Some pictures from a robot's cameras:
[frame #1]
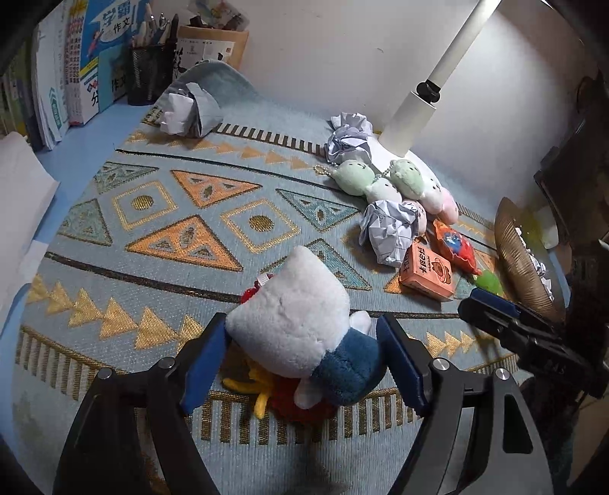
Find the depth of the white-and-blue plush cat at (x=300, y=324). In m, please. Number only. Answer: 0.10
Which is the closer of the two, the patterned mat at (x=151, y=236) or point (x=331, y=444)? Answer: point (x=331, y=444)
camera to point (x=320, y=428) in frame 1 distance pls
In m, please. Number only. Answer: 0.11
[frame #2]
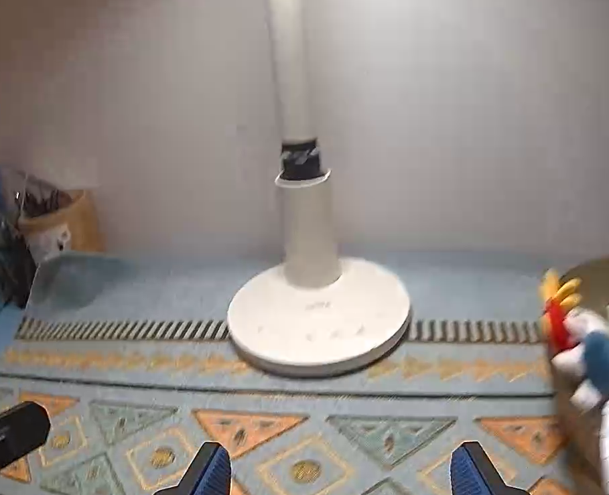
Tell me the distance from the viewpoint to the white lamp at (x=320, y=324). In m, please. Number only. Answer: 0.33
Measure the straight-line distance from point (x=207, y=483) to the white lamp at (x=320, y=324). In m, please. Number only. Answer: 0.25
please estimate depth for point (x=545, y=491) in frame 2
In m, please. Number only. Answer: 0.18
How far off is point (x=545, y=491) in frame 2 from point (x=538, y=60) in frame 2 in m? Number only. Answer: 0.36
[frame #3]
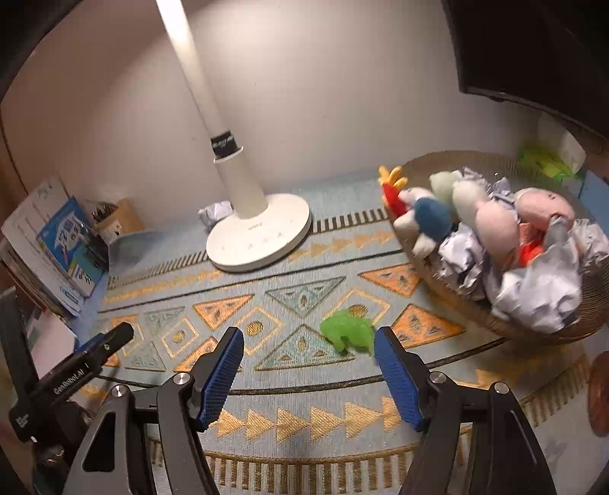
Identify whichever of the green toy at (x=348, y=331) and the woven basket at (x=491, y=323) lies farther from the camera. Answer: green toy
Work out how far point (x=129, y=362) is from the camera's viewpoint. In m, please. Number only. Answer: 0.23
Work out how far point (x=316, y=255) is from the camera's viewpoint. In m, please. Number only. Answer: 0.28
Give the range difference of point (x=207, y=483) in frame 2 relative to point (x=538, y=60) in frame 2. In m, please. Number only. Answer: -0.23
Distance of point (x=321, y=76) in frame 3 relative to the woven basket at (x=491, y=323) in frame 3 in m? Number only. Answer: 0.36
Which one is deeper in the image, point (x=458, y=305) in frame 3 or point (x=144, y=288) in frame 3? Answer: point (x=144, y=288) in frame 3
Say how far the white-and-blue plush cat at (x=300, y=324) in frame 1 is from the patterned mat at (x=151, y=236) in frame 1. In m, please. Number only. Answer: 0.12
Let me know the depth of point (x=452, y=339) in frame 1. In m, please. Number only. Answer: 0.18
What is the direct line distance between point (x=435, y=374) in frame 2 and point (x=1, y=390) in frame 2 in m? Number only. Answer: 0.42
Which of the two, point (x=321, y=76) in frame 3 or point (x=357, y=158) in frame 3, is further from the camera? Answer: point (x=357, y=158) in frame 3
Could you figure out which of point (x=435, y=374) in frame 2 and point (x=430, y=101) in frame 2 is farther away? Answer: point (x=430, y=101) in frame 2
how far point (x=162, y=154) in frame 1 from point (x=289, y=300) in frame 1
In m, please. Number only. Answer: 0.20
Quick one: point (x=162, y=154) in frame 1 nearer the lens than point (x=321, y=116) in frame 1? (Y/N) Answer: Y
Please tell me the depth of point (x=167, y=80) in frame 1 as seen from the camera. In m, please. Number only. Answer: 0.23
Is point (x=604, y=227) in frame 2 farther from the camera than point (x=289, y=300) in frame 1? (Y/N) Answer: Y
